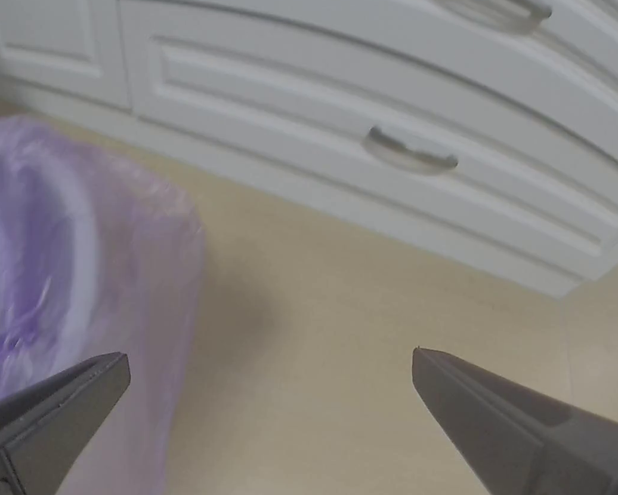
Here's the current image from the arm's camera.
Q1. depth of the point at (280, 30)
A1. 0.270 m

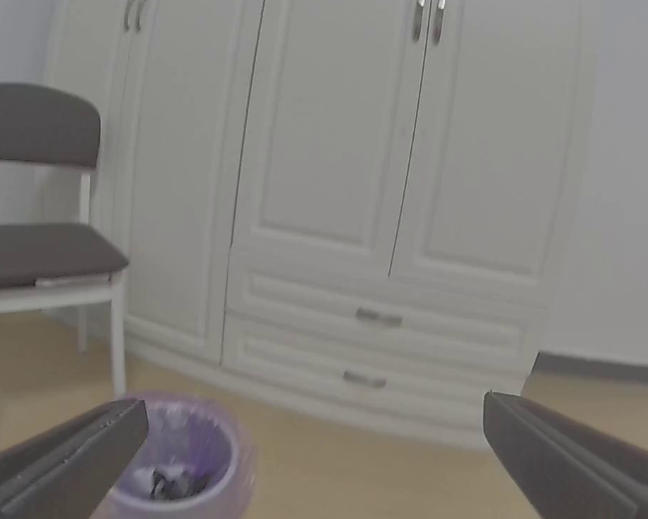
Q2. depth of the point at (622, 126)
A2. 1.106 m

